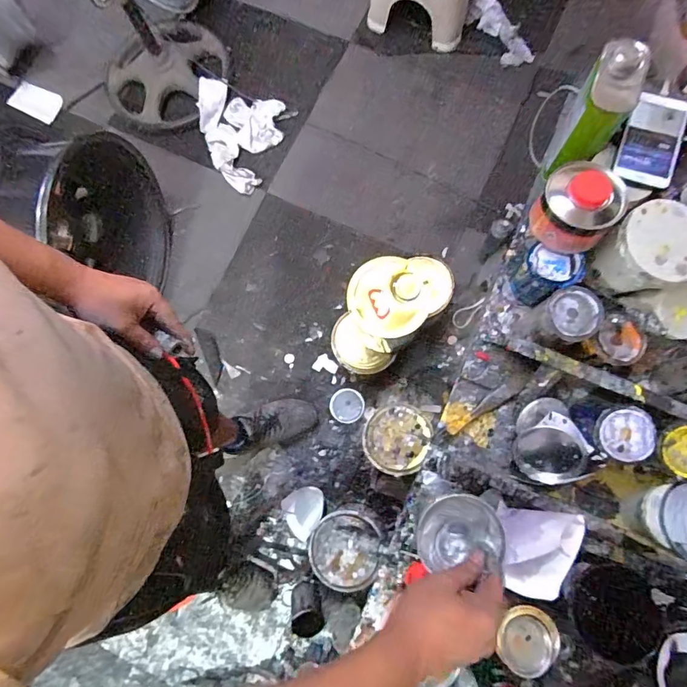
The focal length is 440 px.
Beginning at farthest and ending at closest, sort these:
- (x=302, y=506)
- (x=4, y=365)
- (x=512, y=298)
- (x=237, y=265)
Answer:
(x=237, y=265) → (x=302, y=506) → (x=512, y=298) → (x=4, y=365)

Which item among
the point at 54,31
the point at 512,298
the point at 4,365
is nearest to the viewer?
the point at 4,365

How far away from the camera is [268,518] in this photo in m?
1.192

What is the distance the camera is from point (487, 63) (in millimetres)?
1478

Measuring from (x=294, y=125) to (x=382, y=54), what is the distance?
439mm

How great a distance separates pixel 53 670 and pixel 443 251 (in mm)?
1564

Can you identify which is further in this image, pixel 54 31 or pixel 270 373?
pixel 54 31

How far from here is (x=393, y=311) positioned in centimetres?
87.1

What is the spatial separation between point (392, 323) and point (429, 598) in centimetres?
53.1

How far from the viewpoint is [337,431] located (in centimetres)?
124.1

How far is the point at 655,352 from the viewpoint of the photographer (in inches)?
26.93

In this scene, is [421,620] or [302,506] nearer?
[421,620]

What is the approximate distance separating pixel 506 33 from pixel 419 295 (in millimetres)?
1140

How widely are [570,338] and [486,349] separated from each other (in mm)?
126

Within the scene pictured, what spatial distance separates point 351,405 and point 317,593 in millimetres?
485

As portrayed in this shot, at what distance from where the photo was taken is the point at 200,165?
55.02 inches

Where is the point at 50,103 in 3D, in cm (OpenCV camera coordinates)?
(-100.6, -82.3, 151.3)

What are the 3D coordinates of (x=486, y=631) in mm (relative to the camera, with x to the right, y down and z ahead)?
(127, 255, 390)

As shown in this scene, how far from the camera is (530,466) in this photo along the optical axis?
654 millimetres

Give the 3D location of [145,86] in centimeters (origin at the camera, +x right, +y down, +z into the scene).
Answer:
(-67.3, -87.3, 149.5)

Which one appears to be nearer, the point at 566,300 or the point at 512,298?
the point at 566,300

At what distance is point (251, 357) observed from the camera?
50.88 inches

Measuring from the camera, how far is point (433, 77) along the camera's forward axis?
5.008 feet
